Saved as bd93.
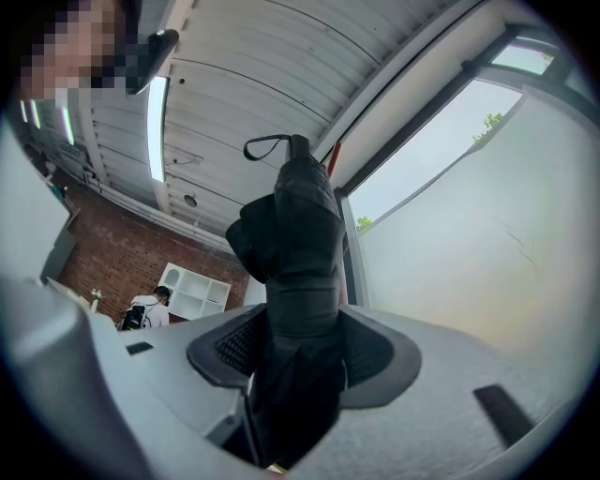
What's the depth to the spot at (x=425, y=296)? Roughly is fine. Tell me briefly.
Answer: Looks like 50 cm.
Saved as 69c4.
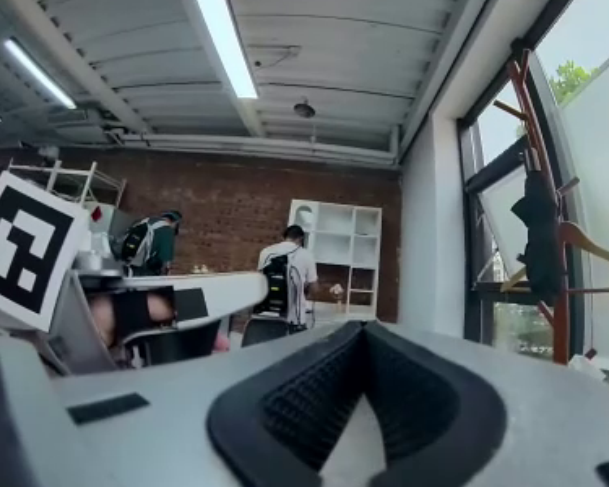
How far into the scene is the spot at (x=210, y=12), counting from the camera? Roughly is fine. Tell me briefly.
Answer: I'd estimate 110 cm.
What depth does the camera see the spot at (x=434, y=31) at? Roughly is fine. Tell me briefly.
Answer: About 119 cm from the camera.
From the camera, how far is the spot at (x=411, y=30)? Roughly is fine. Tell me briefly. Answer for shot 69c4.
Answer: Estimated at 124 cm.
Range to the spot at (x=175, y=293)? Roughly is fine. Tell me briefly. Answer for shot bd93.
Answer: 147 cm.
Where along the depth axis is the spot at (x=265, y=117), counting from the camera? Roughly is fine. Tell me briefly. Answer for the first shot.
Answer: Close to 109 cm.
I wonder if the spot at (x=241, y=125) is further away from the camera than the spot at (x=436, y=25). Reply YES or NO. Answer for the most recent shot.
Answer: YES
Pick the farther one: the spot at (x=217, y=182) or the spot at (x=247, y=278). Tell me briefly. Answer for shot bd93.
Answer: The spot at (x=247, y=278) is further.
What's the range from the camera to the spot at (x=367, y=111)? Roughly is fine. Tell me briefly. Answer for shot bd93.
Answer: 81 cm, roughly.
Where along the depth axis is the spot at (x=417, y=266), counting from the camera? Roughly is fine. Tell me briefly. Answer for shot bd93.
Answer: It's about 58 cm away.
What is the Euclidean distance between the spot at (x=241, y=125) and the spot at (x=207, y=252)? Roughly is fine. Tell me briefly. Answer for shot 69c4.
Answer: Somewhere around 170 cm.
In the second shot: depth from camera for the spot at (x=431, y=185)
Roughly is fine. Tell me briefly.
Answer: The camera is 181 cm from the spot at (x=431, y=185).
